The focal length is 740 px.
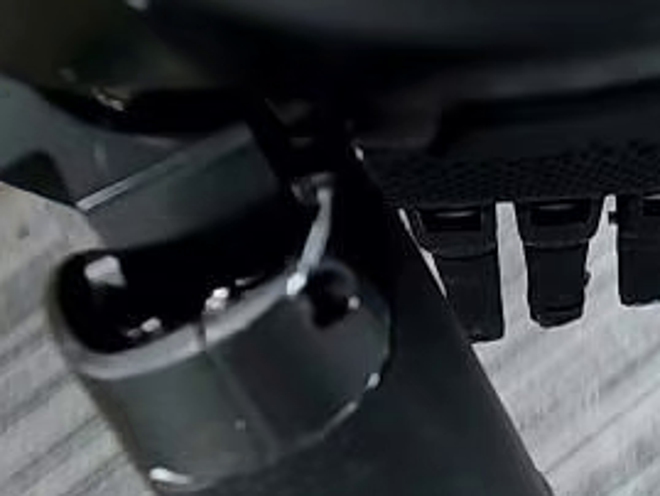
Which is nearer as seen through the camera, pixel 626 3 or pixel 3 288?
pixel 626 3

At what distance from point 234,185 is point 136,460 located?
0.028 metres

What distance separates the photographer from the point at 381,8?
0.174ft

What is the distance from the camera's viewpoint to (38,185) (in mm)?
71

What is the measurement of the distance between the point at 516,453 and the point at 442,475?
0.049 feet

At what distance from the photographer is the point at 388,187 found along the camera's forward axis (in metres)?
0.078

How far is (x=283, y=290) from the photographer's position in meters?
0.066

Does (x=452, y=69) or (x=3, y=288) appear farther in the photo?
(x=3, y=288)

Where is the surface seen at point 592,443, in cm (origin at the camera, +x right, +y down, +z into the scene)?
(18.8, 13.8, 50.3)

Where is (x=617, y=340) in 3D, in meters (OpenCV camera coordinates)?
(0.213, 0.065, 0.529)

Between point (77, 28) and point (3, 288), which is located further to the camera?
point (3, 288)

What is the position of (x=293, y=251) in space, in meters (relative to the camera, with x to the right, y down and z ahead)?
(-0.003, 0.000, 0.067)

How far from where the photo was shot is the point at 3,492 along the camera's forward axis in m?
0.610

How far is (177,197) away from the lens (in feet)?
0.220

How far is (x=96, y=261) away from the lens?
7.3 cm

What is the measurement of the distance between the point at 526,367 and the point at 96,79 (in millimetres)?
513

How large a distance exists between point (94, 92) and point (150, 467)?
0.033 m

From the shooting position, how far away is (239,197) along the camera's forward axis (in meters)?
0.067

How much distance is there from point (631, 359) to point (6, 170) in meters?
0.521

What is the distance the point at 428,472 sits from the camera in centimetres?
7.4
